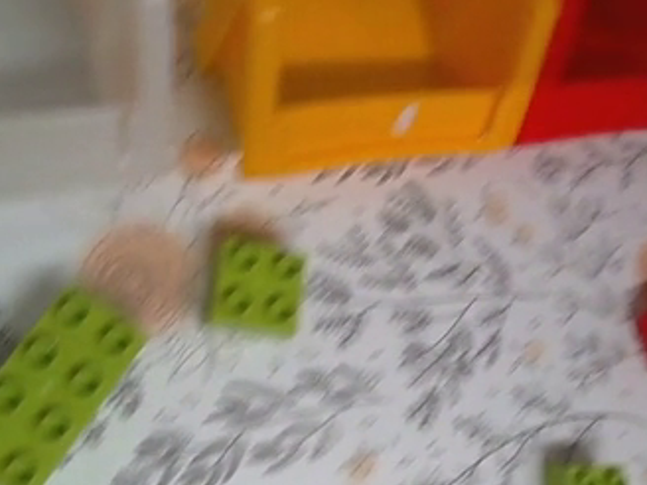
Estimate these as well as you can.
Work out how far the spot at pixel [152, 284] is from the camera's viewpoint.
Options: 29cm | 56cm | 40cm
29cm

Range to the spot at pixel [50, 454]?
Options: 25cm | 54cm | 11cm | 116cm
25cm

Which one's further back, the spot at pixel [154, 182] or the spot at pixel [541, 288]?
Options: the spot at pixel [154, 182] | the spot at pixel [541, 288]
the spot at pixel [541, 288]

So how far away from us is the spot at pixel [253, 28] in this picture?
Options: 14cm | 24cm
24cm

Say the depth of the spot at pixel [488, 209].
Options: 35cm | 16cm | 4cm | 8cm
35cm

